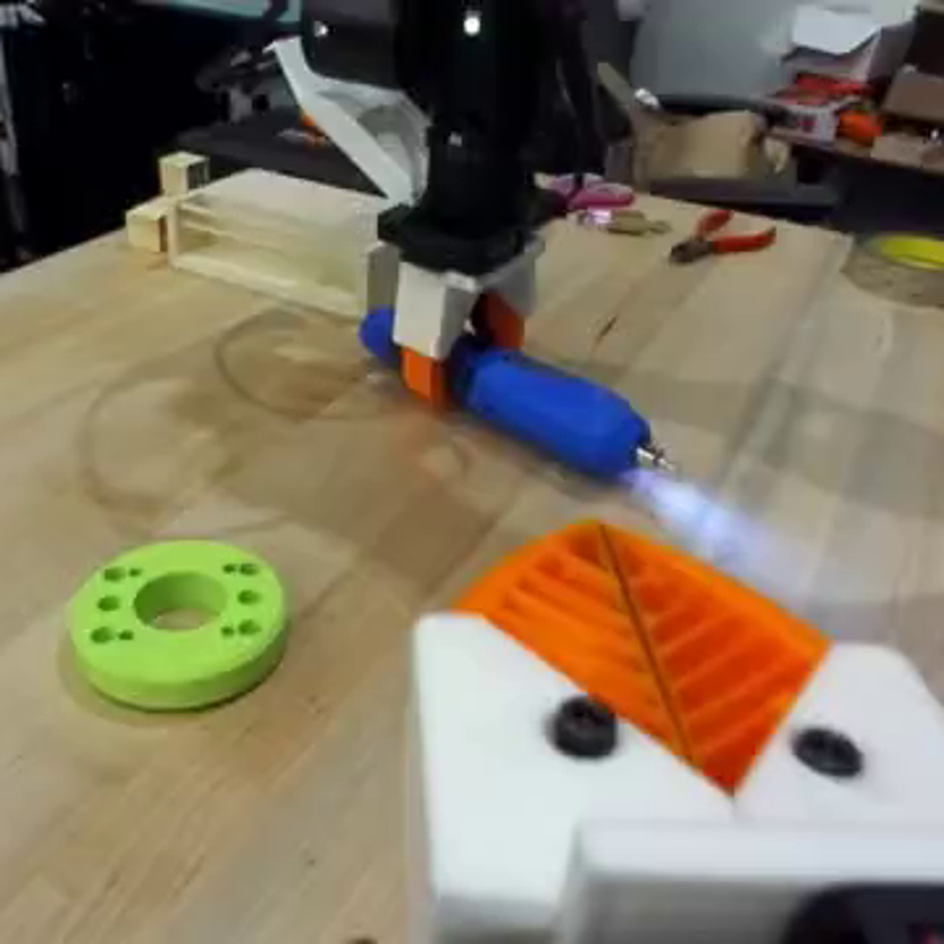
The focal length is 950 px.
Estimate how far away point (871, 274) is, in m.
0.77
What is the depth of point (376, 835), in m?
0.33
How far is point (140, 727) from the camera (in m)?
0.36
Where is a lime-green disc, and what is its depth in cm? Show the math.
Position in the image: (177, 612)
Endpoints: (69, 625), (284, 625)
Span in the image = 284 − 69 = 215 px
Actual span ≈ 8.5 cm
Depth = focal length × actual span / span in the image = 950 × 8.5 / 215 = 37.6 cm
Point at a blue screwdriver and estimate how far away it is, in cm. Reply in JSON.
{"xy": [549, 407], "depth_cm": 51.7}
